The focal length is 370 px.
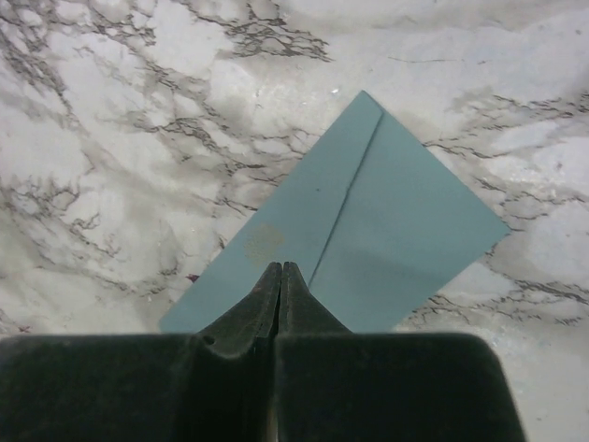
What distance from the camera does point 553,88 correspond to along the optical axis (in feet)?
0.578

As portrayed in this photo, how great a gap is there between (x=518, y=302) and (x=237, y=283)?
170mm

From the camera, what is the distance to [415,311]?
0.214 m

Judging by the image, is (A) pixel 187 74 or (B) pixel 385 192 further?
(A) pixel 187 74

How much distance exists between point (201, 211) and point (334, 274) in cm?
10.0

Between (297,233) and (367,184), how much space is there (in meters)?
0.053

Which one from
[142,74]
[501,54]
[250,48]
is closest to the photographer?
[501,54]

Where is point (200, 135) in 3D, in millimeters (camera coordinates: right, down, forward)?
(-62, -56, 244)

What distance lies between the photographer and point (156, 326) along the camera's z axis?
0.281 m

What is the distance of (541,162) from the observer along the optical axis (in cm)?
18.2

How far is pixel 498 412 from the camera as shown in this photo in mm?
28

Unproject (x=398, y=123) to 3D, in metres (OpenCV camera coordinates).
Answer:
(0.058, -0.054, 0.202)

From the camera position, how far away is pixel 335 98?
0.212m

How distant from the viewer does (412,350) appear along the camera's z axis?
0.032m

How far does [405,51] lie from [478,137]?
0.198 ft

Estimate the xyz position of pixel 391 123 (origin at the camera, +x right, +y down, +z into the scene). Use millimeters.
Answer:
(54, -54, 203)

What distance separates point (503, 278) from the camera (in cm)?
19.5

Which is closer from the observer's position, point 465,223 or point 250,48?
point 465,223

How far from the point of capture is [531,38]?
0.578ft

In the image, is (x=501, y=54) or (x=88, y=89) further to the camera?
(x=88, y=89)

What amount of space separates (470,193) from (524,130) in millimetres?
40

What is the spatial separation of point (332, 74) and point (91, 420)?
0.211 meters

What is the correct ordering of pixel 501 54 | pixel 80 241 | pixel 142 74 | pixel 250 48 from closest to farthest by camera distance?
pixel 501 54
pixel 250 48
pixel 142 74
pixel 80 241
